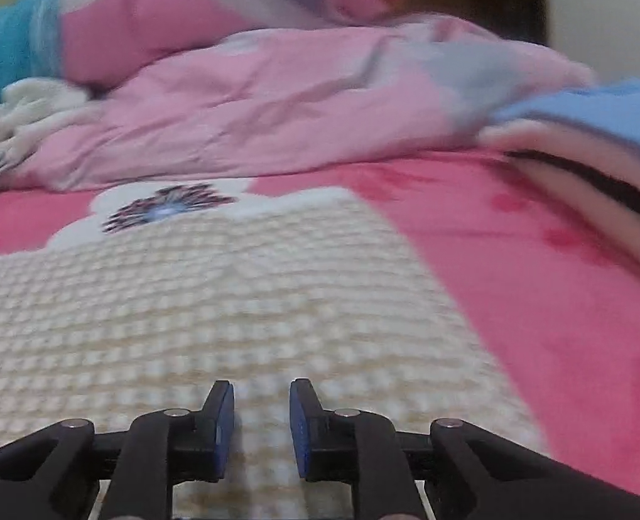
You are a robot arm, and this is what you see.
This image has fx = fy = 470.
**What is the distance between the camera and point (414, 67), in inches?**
23.3 inches.

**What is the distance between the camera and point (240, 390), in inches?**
6.6 inches.

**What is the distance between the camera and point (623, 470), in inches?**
6.2 inches.

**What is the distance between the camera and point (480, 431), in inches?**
3.5 inches.

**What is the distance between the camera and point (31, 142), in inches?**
22.9 inches.

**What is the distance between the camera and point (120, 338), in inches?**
7.7 inches.

